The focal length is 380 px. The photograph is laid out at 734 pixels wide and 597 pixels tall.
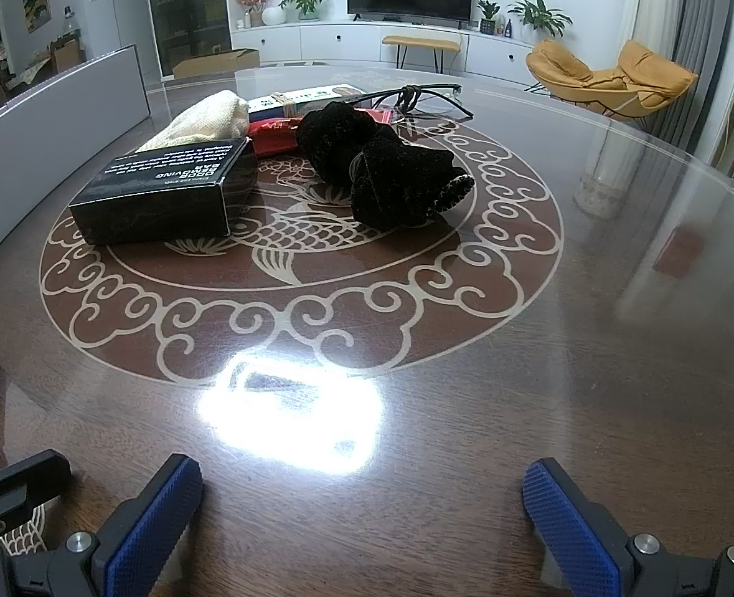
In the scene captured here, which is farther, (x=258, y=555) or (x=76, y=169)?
(x=76, y=169)

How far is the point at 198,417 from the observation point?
0.395 feet

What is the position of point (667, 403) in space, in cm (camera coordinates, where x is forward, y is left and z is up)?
(12.5, -13.2, -4.0)

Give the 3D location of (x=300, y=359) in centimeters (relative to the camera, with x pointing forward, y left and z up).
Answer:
(13.9, 2.5, -2.2)

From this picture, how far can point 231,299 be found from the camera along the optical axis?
16.0 cm

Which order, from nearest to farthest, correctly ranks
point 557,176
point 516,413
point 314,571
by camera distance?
point 314,571 → point 516,413 → point 557,176

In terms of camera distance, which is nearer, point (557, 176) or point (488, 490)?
point (488, 490)

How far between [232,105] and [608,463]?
27.8 centimetres

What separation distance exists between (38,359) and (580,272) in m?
0.28

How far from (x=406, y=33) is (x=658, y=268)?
8.981ft

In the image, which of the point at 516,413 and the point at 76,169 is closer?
the point at 516,413

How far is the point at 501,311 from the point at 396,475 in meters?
0.08

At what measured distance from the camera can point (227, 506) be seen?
0.10m

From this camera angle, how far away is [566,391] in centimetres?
13.0

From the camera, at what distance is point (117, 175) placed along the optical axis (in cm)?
18.5

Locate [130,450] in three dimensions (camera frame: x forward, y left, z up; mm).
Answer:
(109, 84, -51)

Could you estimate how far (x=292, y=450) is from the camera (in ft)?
0.37

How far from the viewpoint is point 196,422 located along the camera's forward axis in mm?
119

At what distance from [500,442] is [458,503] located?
26 mm

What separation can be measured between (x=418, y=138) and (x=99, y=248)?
0.24m

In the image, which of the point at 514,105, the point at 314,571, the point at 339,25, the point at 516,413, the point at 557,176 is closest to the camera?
the point at 314,571

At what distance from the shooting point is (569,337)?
148mm

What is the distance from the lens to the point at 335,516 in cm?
9.9
